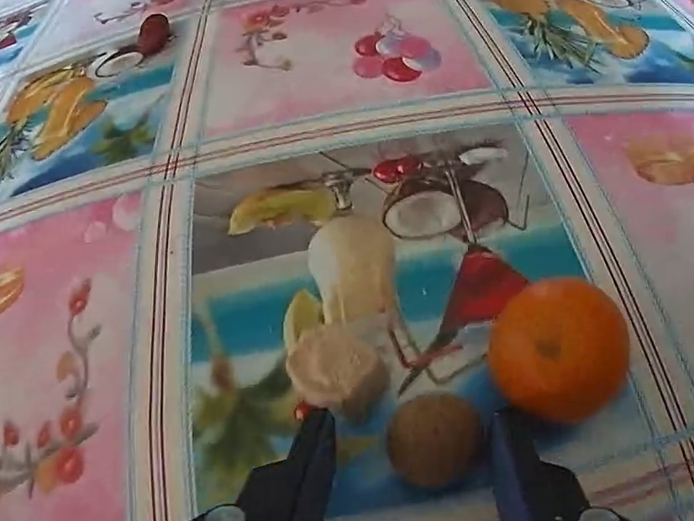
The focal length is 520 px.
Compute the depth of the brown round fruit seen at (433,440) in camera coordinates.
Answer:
~11.3 cm
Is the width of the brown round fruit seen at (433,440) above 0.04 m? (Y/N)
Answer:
N
